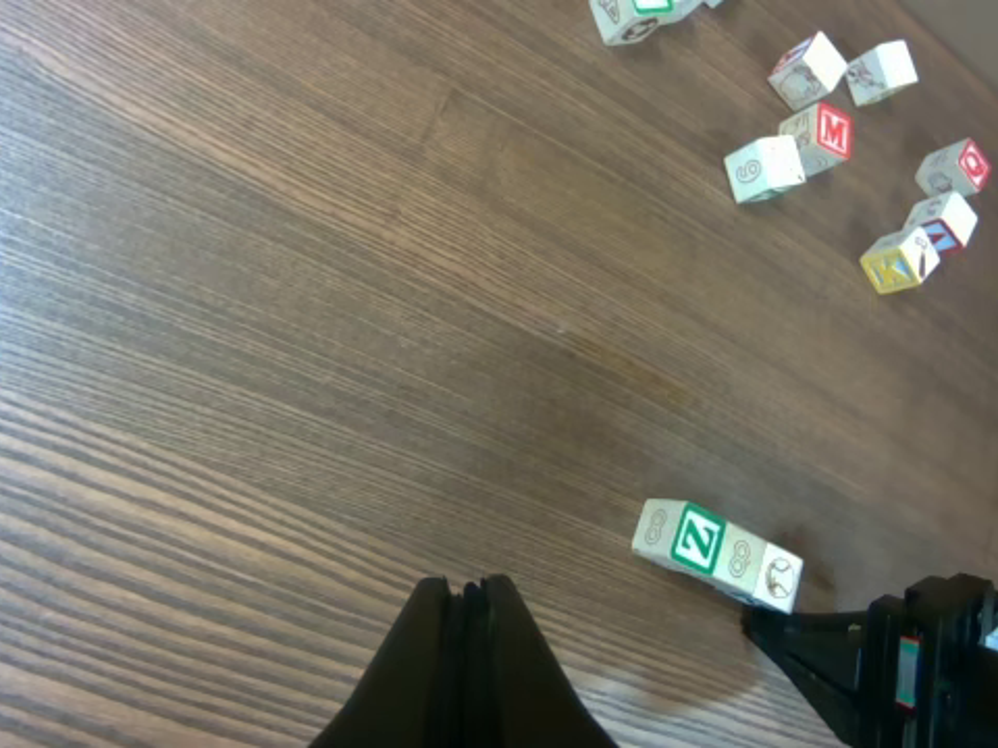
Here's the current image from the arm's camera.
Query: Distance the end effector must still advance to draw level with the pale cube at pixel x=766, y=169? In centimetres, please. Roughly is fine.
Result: 33 cm
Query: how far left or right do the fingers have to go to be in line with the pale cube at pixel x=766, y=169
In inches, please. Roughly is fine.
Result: right 7 in
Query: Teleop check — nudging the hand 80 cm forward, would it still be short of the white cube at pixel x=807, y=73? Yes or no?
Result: no
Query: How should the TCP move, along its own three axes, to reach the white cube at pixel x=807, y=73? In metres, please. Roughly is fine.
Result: right 0.21 m, then up 0.06 m, then forward 0.39 m
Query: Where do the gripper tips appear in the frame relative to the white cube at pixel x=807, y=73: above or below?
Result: below
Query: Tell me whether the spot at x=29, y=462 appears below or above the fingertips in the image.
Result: above
